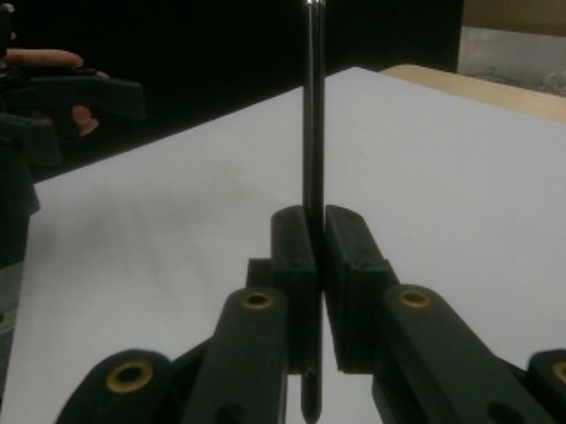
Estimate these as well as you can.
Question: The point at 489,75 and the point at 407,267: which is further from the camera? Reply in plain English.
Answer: Looking at the point at 489,75 and the point at 407,267, the one further back is the point at 489,75.

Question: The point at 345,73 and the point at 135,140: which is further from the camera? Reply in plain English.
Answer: Looking at the point at 345,73 and the point at 135,140, the one further back is the point at 135,140.

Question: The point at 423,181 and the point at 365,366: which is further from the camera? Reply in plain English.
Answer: Looking at the point at 423,181 and the point at 365,366, the one further back is the point at 423,181.

